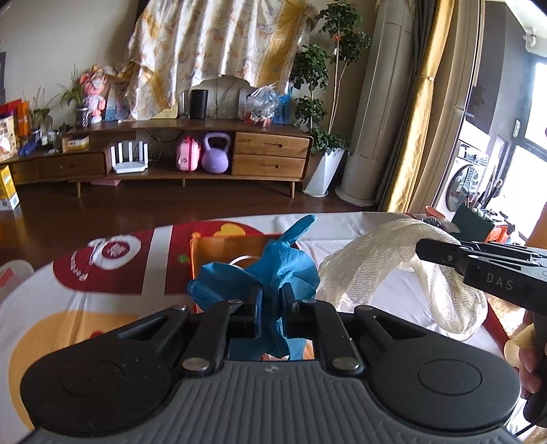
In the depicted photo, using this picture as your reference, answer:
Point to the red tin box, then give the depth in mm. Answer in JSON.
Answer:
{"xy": [222, 249], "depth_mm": 435}

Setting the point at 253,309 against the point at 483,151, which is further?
the point at 483,151

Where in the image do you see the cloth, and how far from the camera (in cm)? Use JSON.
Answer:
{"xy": [383, 249], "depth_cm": 20.2}

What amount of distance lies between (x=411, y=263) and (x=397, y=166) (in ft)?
5.387

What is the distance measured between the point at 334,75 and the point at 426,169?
94.1 cm

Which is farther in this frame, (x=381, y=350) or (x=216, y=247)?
(x=216, y=247)

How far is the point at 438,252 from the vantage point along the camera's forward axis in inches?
6.42

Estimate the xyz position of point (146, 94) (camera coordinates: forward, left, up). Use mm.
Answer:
(1370, 812, 868)

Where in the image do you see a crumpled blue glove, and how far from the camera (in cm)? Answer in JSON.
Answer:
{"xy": [284, 270], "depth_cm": 14.7}

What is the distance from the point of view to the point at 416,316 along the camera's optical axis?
0.399 m

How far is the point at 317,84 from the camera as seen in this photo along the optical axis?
153.9 cm

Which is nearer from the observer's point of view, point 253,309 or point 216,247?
point 253,309

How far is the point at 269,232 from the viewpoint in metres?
0.564

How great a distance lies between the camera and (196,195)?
5.456ft

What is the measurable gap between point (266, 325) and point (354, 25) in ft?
6.377

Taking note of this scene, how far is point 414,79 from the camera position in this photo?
1345 millimetres

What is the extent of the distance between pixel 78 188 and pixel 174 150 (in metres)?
0.760

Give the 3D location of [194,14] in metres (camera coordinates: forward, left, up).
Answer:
(1.158, 0.488, 1.362)

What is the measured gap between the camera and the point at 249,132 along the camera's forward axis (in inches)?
58.69

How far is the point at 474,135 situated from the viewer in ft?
4.865
